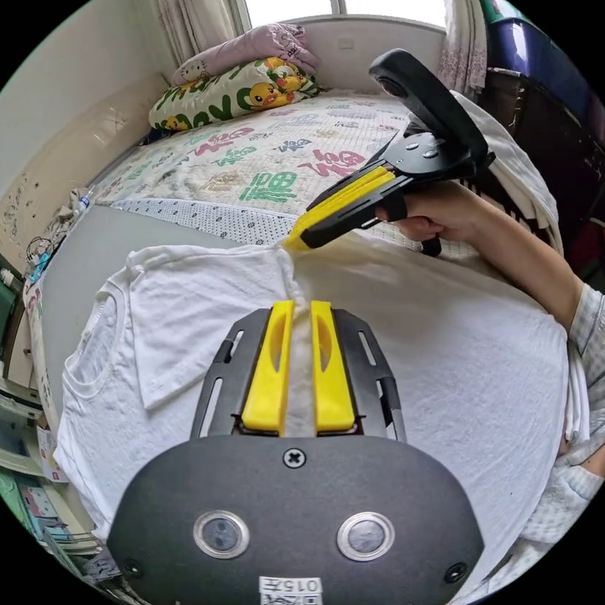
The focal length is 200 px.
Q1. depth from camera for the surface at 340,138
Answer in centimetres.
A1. 57.0 cm

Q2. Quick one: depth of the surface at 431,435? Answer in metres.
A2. 0.177 m

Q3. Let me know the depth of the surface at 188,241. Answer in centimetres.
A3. 39.9 cm

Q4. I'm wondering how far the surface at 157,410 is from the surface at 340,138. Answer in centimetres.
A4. 87.9 cm

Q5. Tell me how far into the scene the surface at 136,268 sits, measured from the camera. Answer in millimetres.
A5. 362 mm

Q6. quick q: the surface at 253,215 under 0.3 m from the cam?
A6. no

